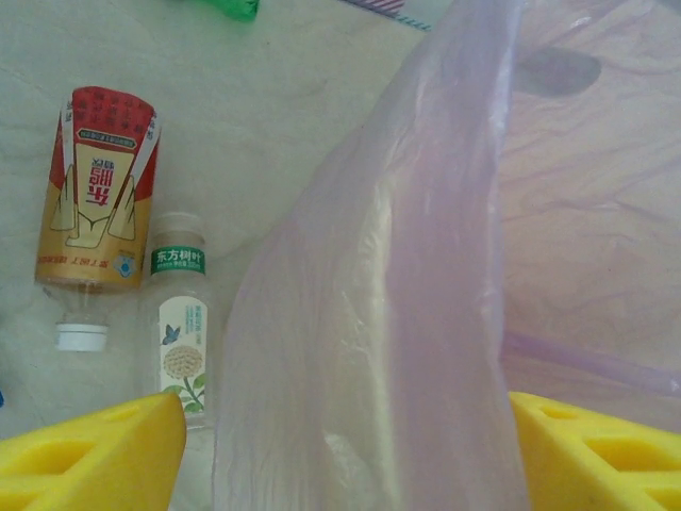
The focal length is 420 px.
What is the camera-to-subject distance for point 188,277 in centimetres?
30.9

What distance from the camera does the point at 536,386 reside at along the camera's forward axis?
0.305 metres

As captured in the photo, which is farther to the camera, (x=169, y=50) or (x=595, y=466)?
(x=169, y=50)

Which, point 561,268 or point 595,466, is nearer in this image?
point 595,466

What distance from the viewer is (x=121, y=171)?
28.5 centimetres

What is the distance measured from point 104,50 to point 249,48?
13.6 centimetres

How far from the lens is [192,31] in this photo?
40.7 centimetres

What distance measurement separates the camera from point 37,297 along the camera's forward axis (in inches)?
11.89

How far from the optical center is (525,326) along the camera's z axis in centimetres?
30.9

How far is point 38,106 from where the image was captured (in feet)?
1.094

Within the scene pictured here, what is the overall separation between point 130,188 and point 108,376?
0.139 m

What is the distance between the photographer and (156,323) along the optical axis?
28.6 centimetres

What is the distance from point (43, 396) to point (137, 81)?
0.885 ft

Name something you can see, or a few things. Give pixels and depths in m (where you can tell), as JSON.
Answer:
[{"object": "pink bag", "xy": [447, 267]}, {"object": "green band", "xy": [178, 260]}, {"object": "red-and-gold labelled bottle", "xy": [97, 192], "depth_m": 0.276}]

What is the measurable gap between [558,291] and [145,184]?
0.300m

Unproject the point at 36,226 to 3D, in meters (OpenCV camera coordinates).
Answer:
(-0.225, -0.023, 0.313)

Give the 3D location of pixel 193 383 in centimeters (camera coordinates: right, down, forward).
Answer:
(-9.4, 8.5, 27.8)
